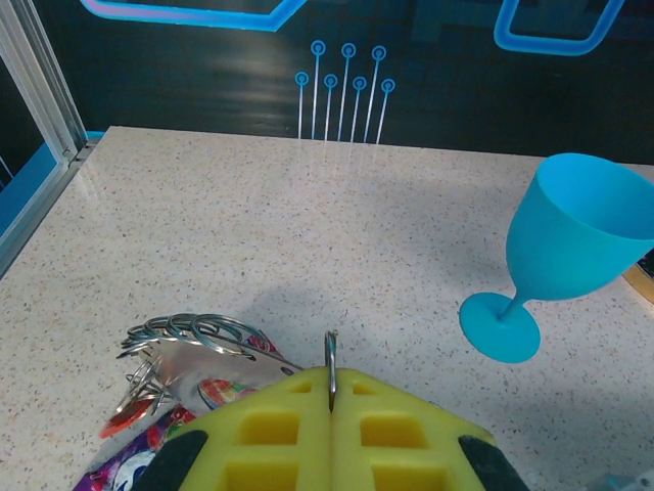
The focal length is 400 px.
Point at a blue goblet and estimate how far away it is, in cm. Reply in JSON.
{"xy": [571, 239], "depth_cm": 23.9}
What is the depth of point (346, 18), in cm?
45.4
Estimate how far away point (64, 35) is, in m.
0.47
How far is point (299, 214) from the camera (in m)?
0.46
